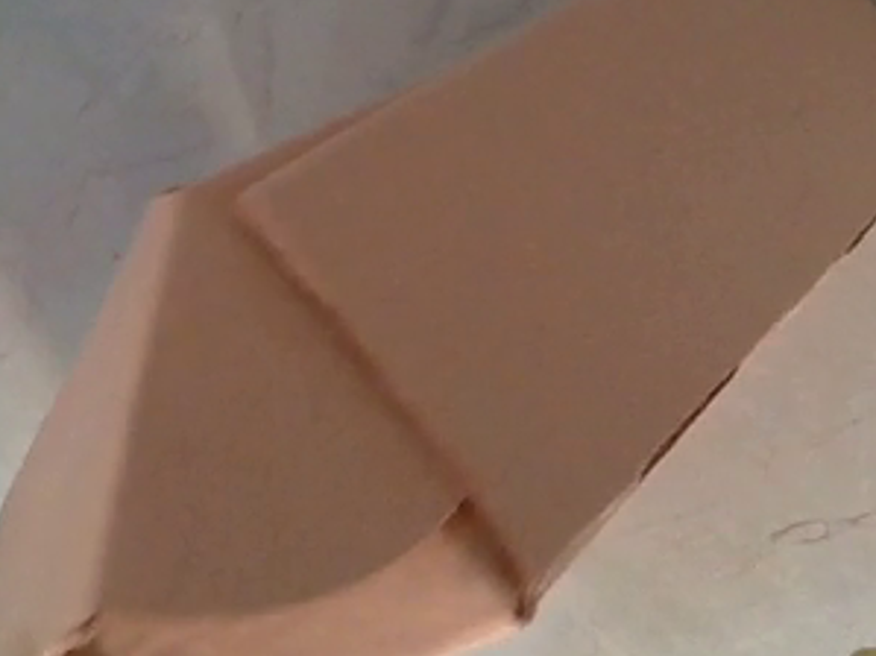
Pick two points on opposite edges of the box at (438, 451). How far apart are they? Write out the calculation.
Physical size ≈ 4.8 cm
Edge pixels: (285, 144), (523, 621)
Apparent size = √((523 - 285)² + (621 - 144)²) = 533 px
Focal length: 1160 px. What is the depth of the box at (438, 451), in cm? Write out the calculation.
Depth = focal length · physical size / apparent size = 1160 · 4.8 / 533 = 10.4 cm
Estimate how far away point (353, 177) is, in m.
0.11
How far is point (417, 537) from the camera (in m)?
0.09
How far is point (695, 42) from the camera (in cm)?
13.4
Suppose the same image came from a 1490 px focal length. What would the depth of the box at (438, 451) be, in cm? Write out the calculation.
Depth = focal length · physical size / apparent size = 1490 · 4.8 / 533 = 13.4 cm
